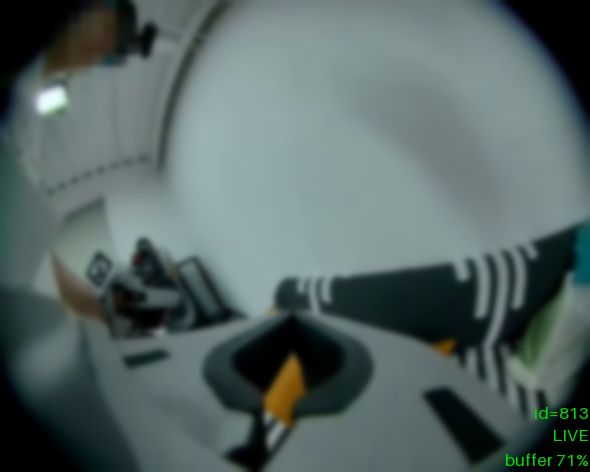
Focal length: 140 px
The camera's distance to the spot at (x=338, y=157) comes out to 39.5 cm.
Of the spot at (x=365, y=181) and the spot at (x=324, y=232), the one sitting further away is the spot at (x=324, y=232).
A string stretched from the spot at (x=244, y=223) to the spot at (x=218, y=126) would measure 65.4 cm.
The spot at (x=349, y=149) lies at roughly 36.8 cm from the camera.
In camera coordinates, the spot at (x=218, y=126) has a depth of 67.2 cm.
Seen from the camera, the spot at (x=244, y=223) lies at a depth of 79.1 cm.
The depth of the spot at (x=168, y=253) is 115.3 cm.
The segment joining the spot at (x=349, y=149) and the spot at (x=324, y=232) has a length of 29.5 cm.
